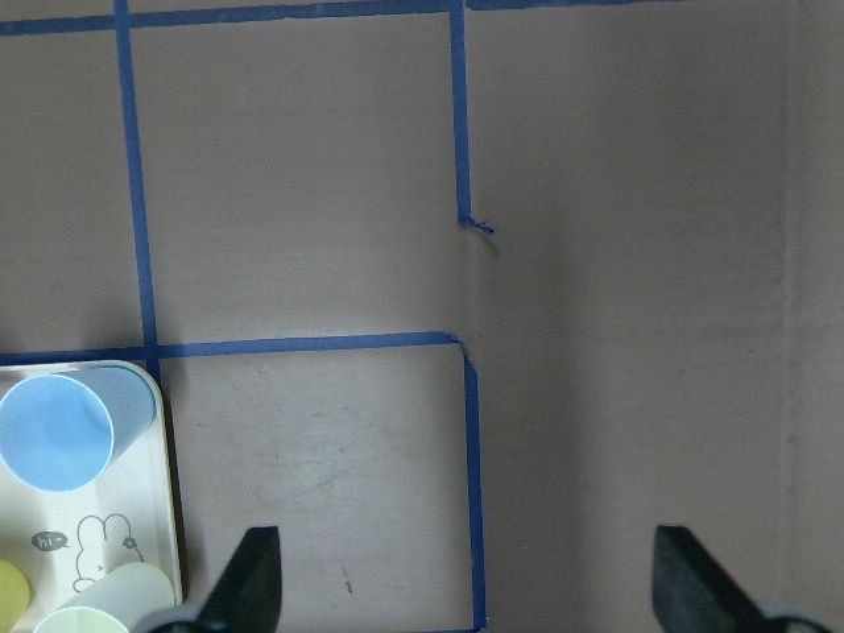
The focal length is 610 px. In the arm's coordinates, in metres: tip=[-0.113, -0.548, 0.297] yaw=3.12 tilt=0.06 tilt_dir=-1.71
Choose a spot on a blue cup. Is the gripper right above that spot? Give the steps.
Blue cup: at (60, 427)
Where the gripper would land: (442, 374)
Gap right in the picture ≈ -0.273 m
Gap up in the picture ≈ -0.028 m
Picture right, in the arm's axes = (cos(yaw), sin(yaw)) = (cos(3.12), sin(3.12)) = (-1.000, 0.022)
Picture up, in the arm's axes = (-sin(yaw), cos(yaw)) = (-0.022, -1.000)
Move = gap right · picture right + gap up · picture up = -0.273 · (-1.000, 0.022) + (-0.028) · (-0.022, -1.000) = (0.274, 0.022) m
Goal = tip + move = (-0.113, -0.548) + (0.274, 0.022) = (0.161, -0.526) m
Distance to move = √(0.274² + 0.022²) = 0.275 m
Lined up (within 0.02 m)? 0.275 ≥ 0.02, so no
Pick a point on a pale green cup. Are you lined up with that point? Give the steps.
Pale green cup: at (112, 600)
Where the gripper would land: (442, 374)
Gap right in the picture ≈ -0.226 m
Gap up in the picture ≈ -0.139 m
Picture right, in the arm's axes = (cos(yaw), sin(yaw)) = (cos(3.12), sin(3.12)) = (-1.000, 0.022)
Picture up, in the arm's axes = (-sin(yaw), cos(yaw)) = (-0.022, -1.000)
Move = gap right · picture right + gap up · picture up = -0.226 · (-1.000, 0.022) + (-0.139) · (-0.022, -1.000) = (0.229, 0.134) m
Goal = tip + move = (-0.113, -0.548) + (0.229, 0.134) = (0.116, -0.414) m
Distance to move = √(0.229² + 0.134²) = 0.265 m
Lined up (within 0.02 m)? 0.265 ≥ 0.02, so no
